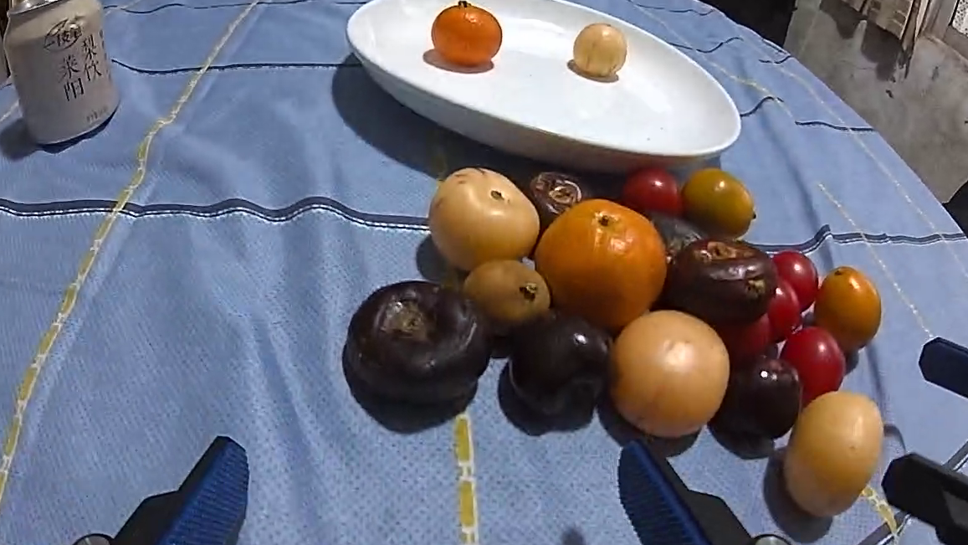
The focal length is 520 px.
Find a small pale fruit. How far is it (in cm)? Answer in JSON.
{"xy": [599, 48], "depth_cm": 31.1}
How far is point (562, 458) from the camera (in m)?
0.149
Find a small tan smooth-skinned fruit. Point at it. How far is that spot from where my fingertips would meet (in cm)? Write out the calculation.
Where the fingertips would meet: pixel (431, 442), depth ≈ 13.1 cm
Small tan smooth-skinned fruit: pixel (483, 218), depth ≈ 17.9 cm
Ahead = object depth − fingertip depth = 17.9 − 13.1 = 4.8 cm
Right of the fingertips ≈ 1.8 cm
Down from the fingertips ≈ -6.6 cm
Total distance = √(ahead² + right² + down²) = √(4.8² + 1.8² + (-6.6)²) = 8.4 cm
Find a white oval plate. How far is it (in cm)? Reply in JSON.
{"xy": [664, 112], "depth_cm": 31.1}
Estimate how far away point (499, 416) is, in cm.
15.8
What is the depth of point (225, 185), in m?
0.218
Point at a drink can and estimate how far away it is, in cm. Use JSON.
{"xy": [55, 40], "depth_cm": 19.4}
